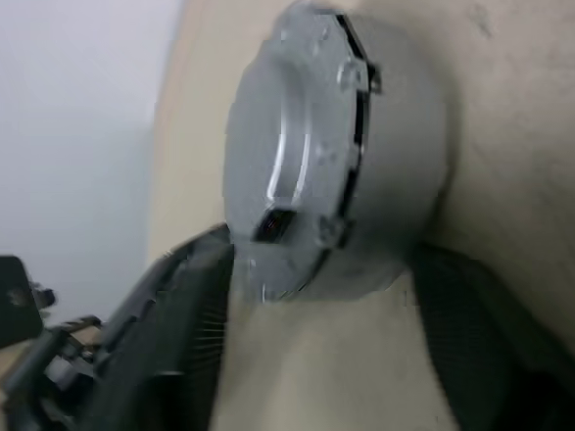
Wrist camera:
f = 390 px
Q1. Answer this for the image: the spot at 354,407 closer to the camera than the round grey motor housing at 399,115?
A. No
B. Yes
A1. A. No

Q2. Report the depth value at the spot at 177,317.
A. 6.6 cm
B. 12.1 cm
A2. A. 6.6 cm

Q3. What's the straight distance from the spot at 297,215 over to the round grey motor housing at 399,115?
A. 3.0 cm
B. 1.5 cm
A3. A. 3.0 cm

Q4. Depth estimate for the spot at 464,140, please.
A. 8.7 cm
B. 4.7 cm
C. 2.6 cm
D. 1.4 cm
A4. A. 8.7 cm

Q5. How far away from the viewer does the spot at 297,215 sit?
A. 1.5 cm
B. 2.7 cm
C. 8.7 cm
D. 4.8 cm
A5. C. 8.7 cm

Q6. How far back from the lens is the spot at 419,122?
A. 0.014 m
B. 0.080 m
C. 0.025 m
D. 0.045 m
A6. B. 0.080 m

